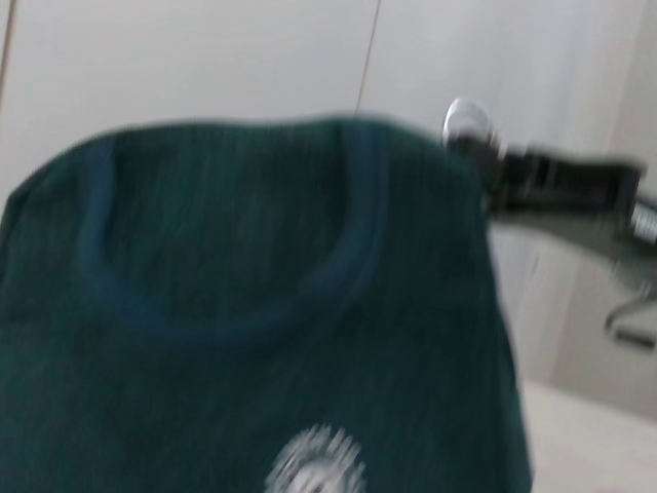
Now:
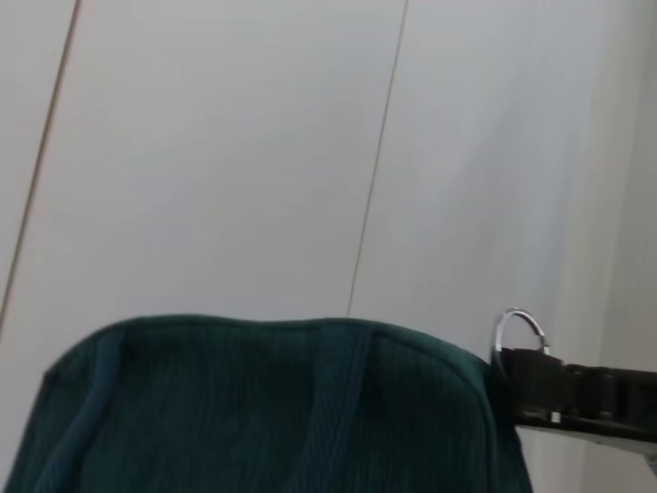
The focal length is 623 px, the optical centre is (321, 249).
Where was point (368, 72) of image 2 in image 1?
out of view
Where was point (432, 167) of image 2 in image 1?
[434, 23]
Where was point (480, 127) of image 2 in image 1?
out of view
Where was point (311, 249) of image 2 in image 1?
[305, 105]
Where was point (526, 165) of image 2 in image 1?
[531, 28]
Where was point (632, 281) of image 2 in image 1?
[626, 157]
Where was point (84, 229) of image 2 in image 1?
[64, 66]
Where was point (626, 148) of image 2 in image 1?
[634, 17]
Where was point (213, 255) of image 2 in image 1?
[202, 104]
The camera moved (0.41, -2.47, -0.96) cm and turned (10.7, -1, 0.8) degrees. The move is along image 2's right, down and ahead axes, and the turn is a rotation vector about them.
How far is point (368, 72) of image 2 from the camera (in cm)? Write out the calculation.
Match in image 1: out of view, so can't triangulate
Depth ~ 69.7 cm
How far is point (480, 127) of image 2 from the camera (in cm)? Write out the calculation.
Match in image 1: out of view, so can't triangulate
Depth ~ 93.4 cm
